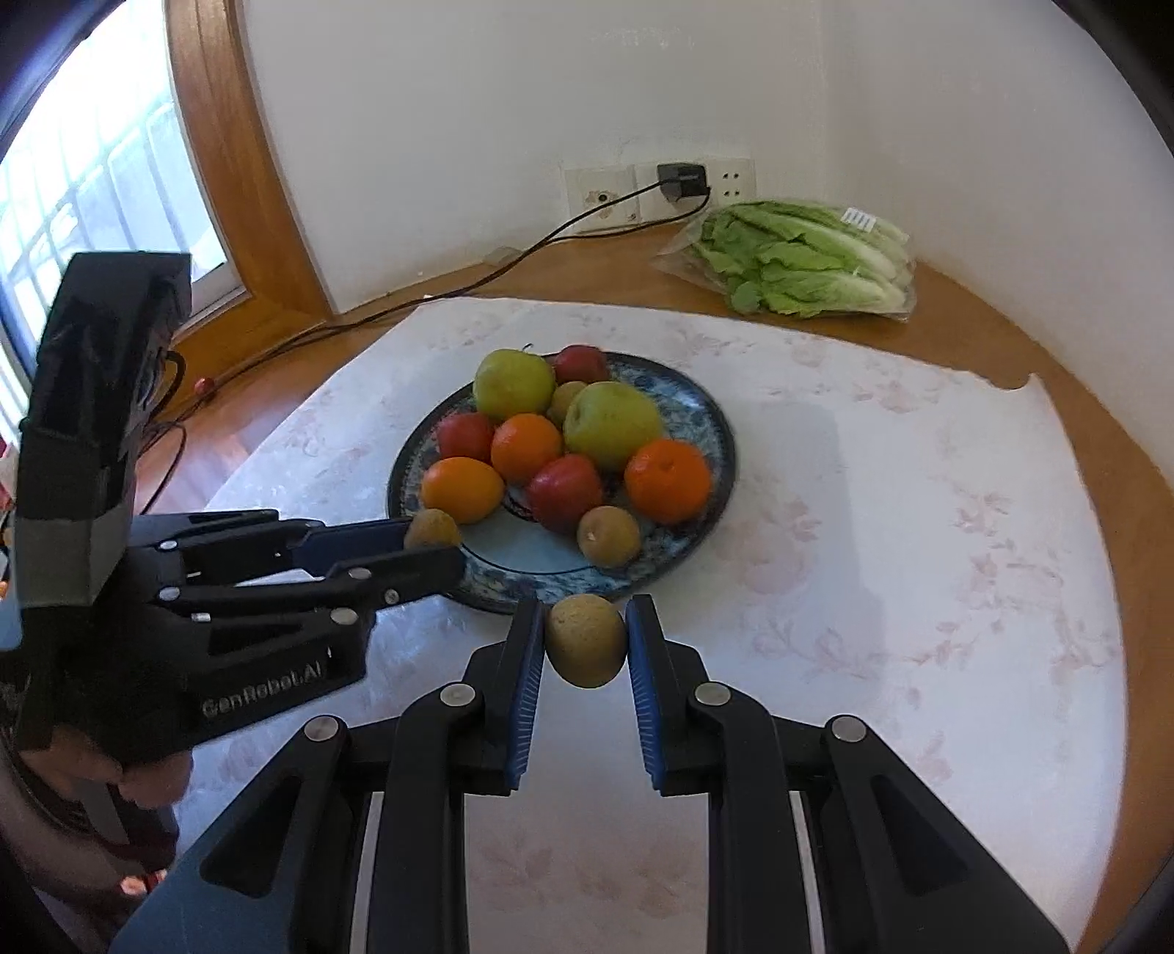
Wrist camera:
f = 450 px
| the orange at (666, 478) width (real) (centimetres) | 3.5 |
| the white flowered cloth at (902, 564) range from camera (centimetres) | 16.9 |
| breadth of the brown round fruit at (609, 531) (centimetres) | 2.4 |
